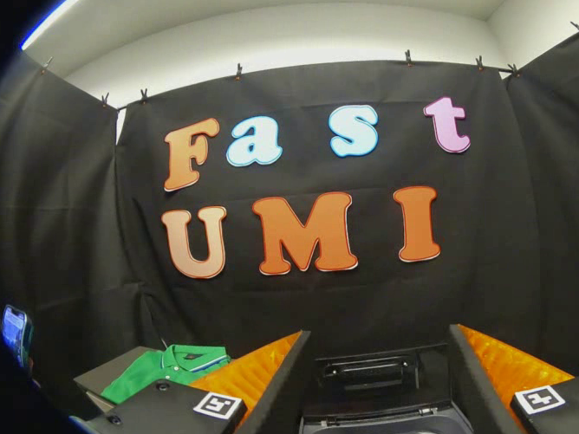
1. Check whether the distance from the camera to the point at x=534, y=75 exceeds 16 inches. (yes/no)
Yes
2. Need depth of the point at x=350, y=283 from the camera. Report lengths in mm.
~1009 millimeters
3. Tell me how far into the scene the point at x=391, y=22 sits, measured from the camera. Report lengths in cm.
~143.5 centimeters
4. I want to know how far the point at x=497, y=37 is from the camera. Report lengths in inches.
~51.1 inches
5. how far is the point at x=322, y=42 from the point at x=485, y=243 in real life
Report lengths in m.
~1.638 meters
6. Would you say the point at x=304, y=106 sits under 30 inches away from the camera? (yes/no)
No
